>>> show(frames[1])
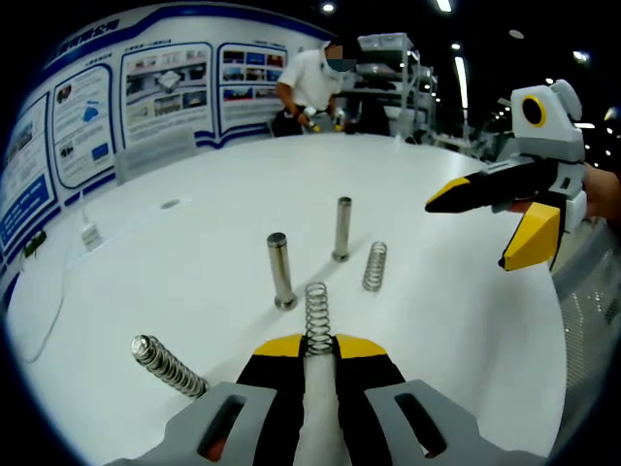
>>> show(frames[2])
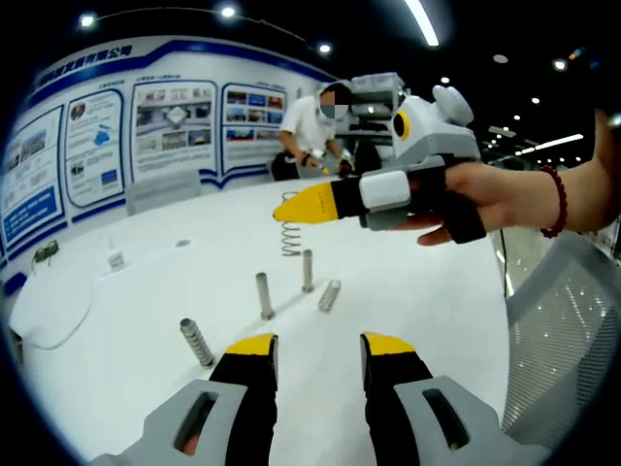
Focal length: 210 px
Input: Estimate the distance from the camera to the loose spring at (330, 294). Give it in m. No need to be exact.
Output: 0.25 m
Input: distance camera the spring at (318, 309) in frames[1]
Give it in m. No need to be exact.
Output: 0.14 m
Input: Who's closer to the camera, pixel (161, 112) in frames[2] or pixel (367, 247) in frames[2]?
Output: pixel (367, 247) in frames[2]
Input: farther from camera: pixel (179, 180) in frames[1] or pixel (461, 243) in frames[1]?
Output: pixel (179, 180) in frames[1]
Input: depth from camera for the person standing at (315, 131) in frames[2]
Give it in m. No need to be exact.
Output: 1.41 m
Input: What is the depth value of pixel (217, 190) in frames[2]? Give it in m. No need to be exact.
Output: 2.13 m
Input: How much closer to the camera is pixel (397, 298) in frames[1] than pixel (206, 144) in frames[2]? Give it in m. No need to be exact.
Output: 1.67 m
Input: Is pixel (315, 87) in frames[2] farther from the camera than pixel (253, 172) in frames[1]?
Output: yes
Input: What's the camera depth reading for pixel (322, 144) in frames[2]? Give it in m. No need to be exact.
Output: 1.50 m
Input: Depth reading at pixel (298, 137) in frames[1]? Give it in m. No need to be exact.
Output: 1.10 m
